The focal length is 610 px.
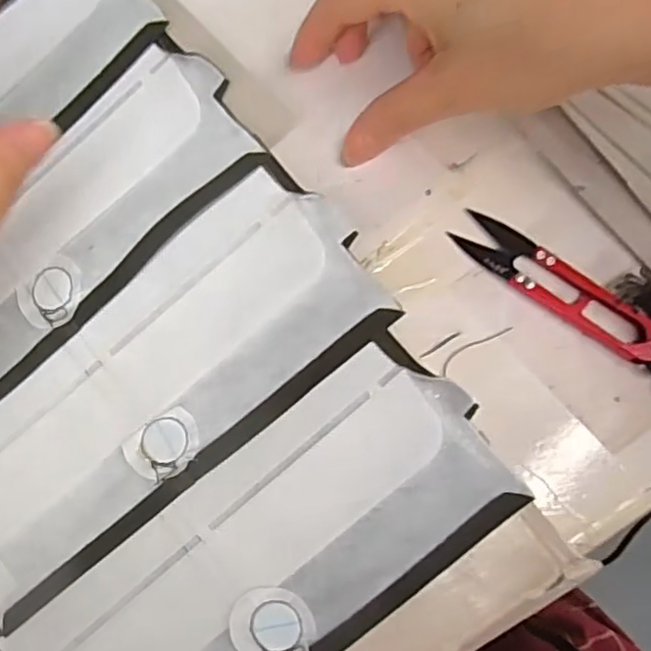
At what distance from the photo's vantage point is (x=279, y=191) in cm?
29.4

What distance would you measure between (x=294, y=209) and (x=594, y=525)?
194 mm

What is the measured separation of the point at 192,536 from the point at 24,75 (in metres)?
0.24

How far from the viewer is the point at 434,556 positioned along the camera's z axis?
255 mm

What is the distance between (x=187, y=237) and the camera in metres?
0.29

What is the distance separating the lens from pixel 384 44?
0.34 meters

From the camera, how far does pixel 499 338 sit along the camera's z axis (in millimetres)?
311

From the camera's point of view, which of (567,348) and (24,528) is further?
(567,348)

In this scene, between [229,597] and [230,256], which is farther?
[230,256]

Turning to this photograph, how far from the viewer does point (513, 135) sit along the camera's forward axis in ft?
1.08

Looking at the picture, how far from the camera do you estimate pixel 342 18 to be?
0.30 metres

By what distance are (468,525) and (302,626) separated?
81 millimetres

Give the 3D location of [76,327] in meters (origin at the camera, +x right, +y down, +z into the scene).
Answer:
(-0.119, 0.001, 0.276)

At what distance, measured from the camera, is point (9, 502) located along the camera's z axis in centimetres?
25.3

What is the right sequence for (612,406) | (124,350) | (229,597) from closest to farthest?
1. (229,597)
2. (124,350)
3. (612,406)

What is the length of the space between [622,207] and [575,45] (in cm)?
9.0

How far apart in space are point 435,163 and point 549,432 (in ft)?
0.46

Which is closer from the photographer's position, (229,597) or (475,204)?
(229,597)

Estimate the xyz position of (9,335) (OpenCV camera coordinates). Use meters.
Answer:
(-0.153, 0.004, 0.273)

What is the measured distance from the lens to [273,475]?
0.866 ft

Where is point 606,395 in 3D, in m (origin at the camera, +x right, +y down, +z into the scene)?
(0.121, 0.036, 0.305)

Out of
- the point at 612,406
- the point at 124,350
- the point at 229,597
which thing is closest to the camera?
the point at 229,597

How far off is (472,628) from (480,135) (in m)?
0.23
